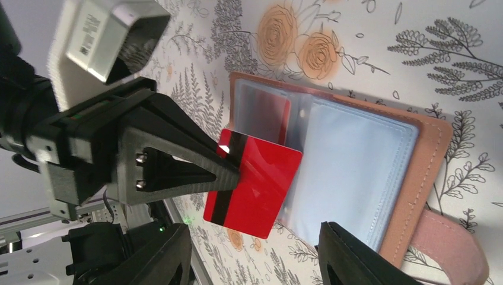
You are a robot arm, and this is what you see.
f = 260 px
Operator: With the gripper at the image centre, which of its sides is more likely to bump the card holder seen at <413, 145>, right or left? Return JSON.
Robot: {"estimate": "right"}
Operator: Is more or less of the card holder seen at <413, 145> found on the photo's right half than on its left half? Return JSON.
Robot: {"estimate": "more"}
